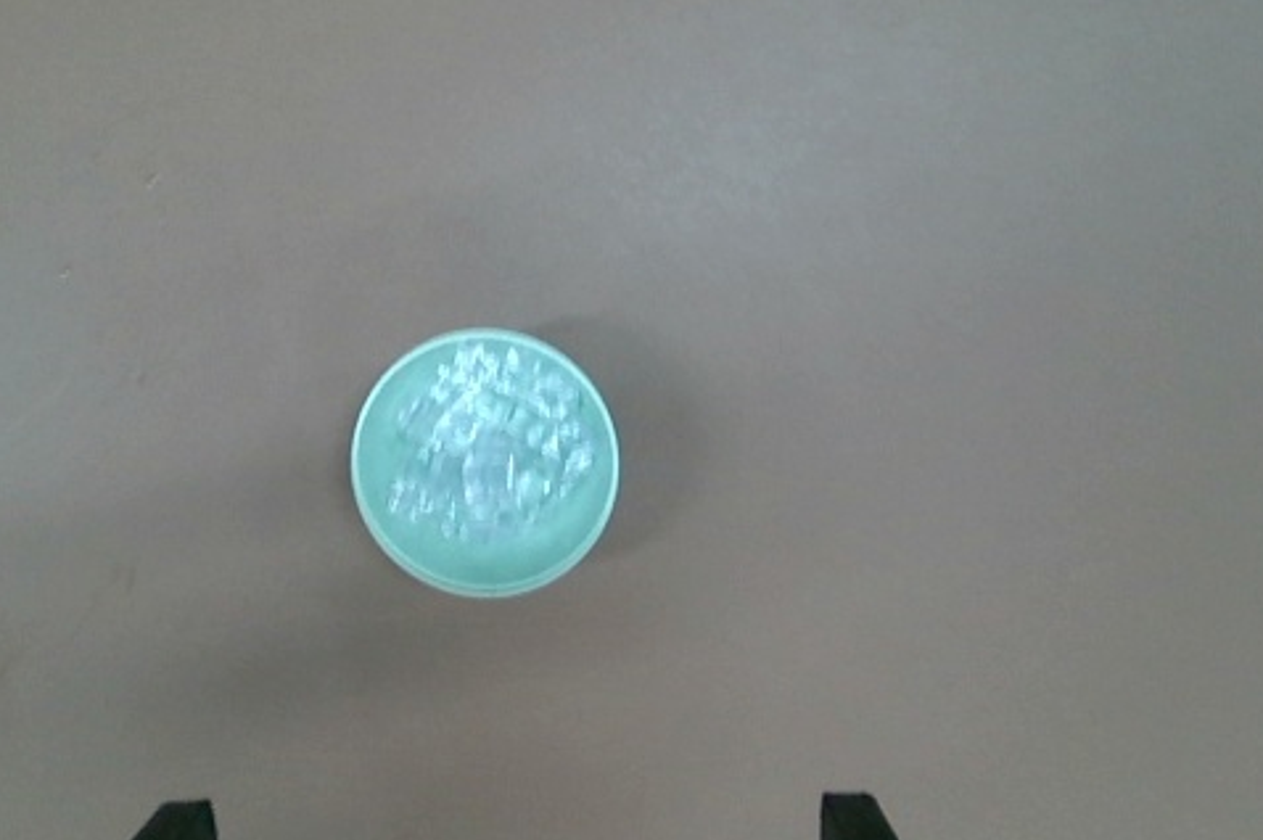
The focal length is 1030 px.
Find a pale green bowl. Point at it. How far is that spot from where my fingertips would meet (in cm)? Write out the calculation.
Where the fingertips would meet: pixel (519, 814), depth ≈ 16.4 cm
Pale green bowl: pixel (513, 563), depth ≈ 53.8 cm
Ahead = object depth - fingertip depth = 53.8 - 16.4 = 37.4 cm
Right of the fingertips ≈ -2.8 cm
Down from the fingertips ≈ 0.4 cm
Total distance = √(ahead² + right² + down²) = √(37.4² + (-2.8)² + 0.4²) = 37.5 cm
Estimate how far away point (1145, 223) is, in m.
0.537
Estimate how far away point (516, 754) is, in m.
0.590
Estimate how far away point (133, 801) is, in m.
0.598
